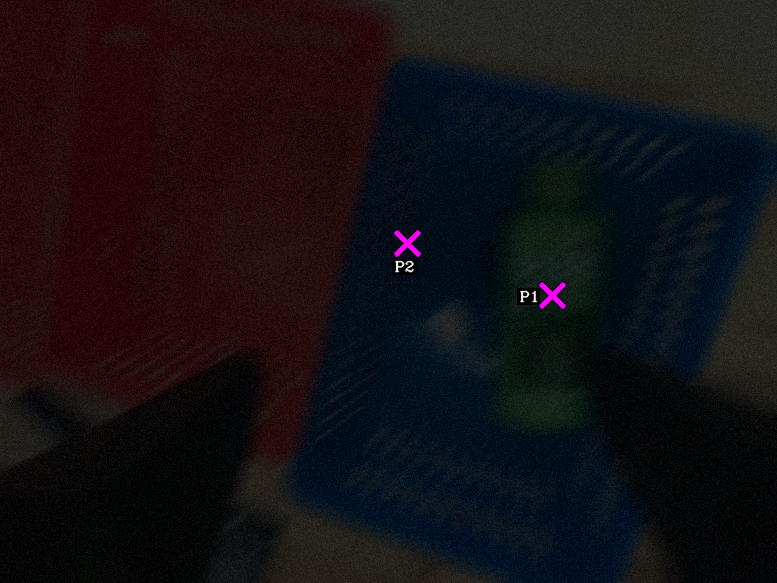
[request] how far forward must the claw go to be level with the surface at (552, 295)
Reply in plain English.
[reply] Moving straight along its axis, the tool tip reaches the level of the surface at (552, 295) after 0.08 m.
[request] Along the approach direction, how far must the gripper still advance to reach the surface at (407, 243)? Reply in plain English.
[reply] Moving straight along its axis, the tool tip reaches the level of the surface at (407, 243) after 0.12 m.
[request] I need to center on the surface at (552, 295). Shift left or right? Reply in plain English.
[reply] Measured against the claw, the surface at (552, 295) lies right.
